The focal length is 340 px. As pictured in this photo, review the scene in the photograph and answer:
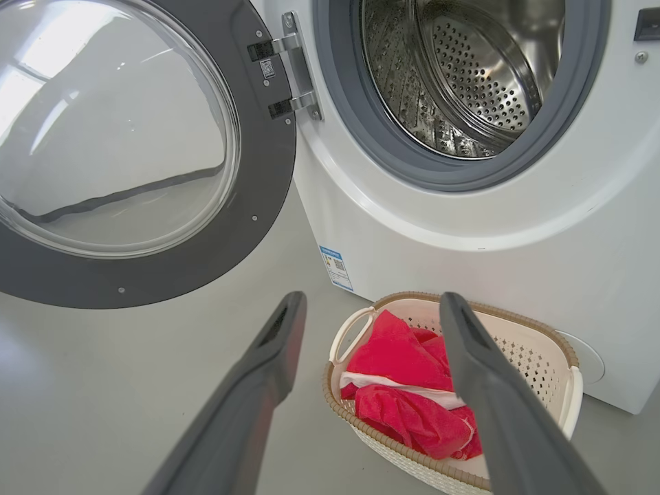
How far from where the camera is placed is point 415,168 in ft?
1.546

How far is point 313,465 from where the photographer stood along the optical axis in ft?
1.596

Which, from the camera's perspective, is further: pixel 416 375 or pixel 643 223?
pixel 416 375

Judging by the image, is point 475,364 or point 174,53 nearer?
point 475,364

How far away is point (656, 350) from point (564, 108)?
0.283 metres

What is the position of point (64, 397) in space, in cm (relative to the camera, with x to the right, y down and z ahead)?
(-58.1, 32.8, 75.0)

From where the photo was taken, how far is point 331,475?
0.467 meters

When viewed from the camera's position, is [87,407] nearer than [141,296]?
No

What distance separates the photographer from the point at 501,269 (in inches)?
16.73

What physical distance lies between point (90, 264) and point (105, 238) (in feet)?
0.126

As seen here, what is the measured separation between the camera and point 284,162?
1.758 feet

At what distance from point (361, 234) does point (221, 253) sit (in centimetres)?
23.5

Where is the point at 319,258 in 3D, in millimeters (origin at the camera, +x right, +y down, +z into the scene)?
(-32, 32, 958)

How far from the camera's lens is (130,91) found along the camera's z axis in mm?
434

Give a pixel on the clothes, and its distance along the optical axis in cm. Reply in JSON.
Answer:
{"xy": [397, 358], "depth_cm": 44.0}

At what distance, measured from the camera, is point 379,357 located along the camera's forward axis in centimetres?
45.2

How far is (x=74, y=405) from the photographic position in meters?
0.718

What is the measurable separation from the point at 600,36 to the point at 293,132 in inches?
15.07
